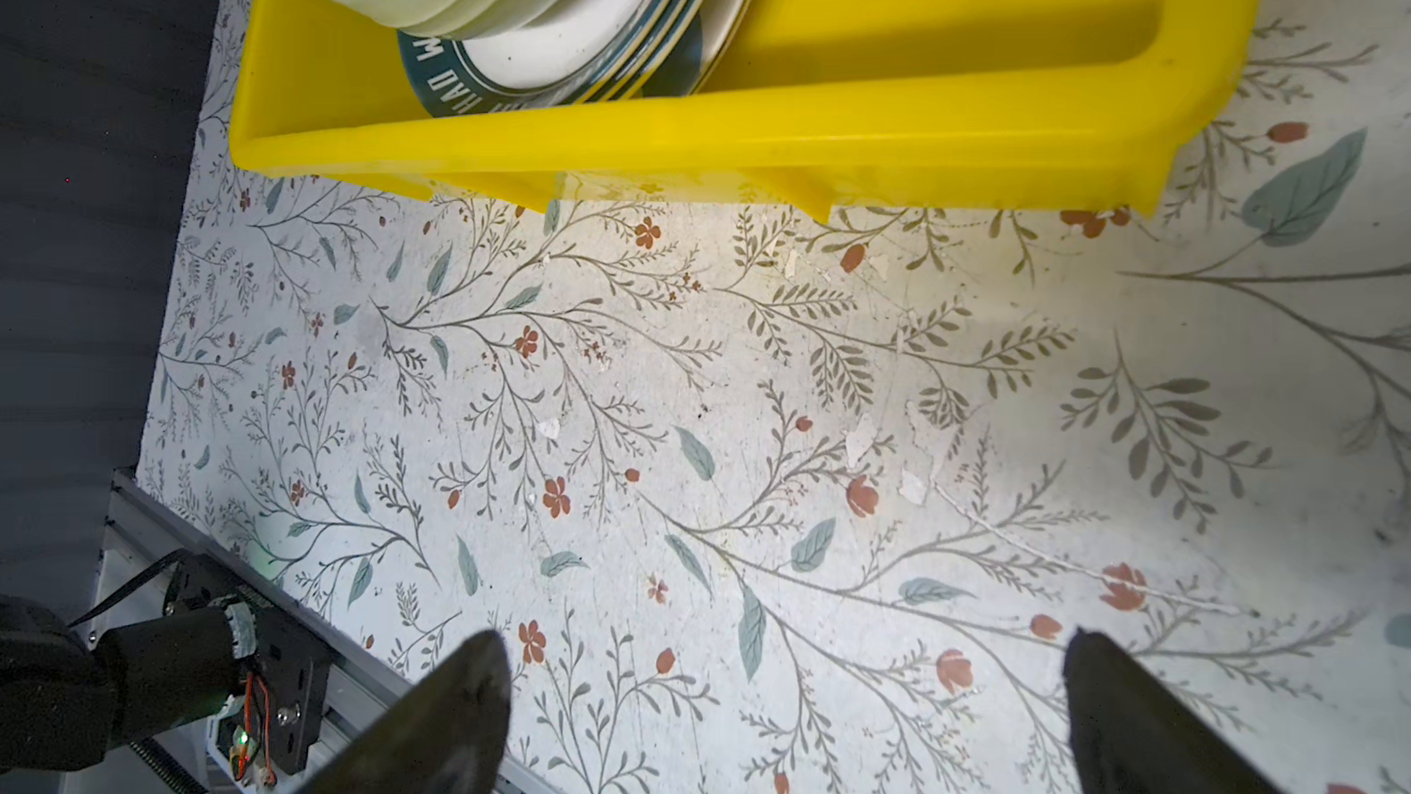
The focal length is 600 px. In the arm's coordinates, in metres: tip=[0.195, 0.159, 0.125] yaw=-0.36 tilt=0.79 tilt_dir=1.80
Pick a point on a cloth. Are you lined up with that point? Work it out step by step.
Cloth: pixel (783, 464)
Spot straight below the gripper: (957, 545)
Gap right in the picture ≈ -0.064 m
Gap up in the picture ≈ 0.022 m
Picture right, in the arm's axes = (cos(yaw), sin(yaw)) = (cos(-0.36), sin(-0.36)) = (0.936, -0.352)
Picture up, in the arm's axes = (-sin(yaw), cos(yaw)) = (0.352, 0.936)
Move = gap right × picture right + gap up × picture up = -0.064 × (0.936, -0.352) + 0.022 × (0.352, 0.936) = (-0.052, 0.043) m
Goal = tip + move = (0.195, 0.159) + (-0.052, 0.043) = (0.143, 0.202) m
Distance to move = √((-0.052)² + 0.043²) = 0.067 m
Lined up (within 0.02 m)? 0.067 ≥ 0.02, so no
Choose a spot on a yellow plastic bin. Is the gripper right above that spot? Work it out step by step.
Yellow plastic bin: pixel (997, 26)
Spot straight below the gripper: (957, 545)
Gap right in the picture ≈ 0.023 m
Gap up in the picture ≈ 0.157 m
Picture right, in the arm's axes = (cos(yaw), sin(yaw)) = (cos(-0.36), sin(-0.36)) = (0.936, -0.352)
Picture up, in the arm's axes = (-sin(yaw), cos(yaw)) = (0.352, 0.936)
Move = gap right × picture right + gap up × picture up = 0.023 × (0.936, -0.352) + 0.157 × (0.352, 0.936) = (0.077, 0.139) m
Goal = tip + move = (0.195, 0.159) + (0.077, 0.139) = (0.272, 0.298) m
Distance to move = √(0.077² + 0.139²) = 0.159 m
Lined up (within 0.02 m)? 0.159 ≥ 0.02, so no
